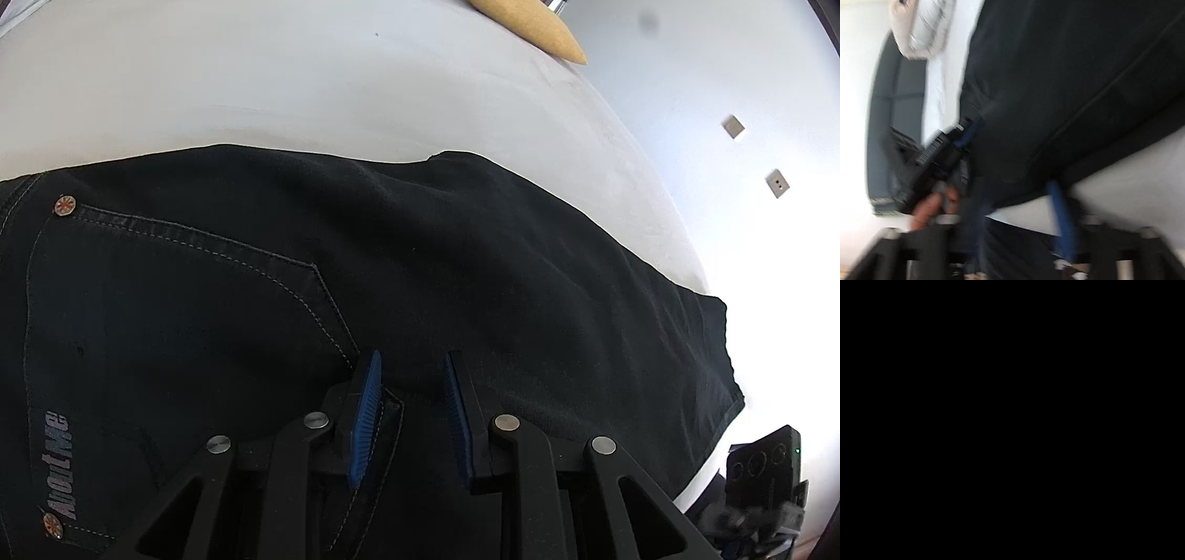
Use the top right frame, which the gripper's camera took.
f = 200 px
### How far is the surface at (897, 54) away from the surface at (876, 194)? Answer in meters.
1.37m

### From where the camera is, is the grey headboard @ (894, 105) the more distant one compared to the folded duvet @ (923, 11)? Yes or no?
yes

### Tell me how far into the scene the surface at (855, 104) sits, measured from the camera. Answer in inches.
59in

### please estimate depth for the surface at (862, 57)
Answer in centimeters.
166cm

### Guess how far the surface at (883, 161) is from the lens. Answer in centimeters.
138cm

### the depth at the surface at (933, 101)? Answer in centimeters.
132cm

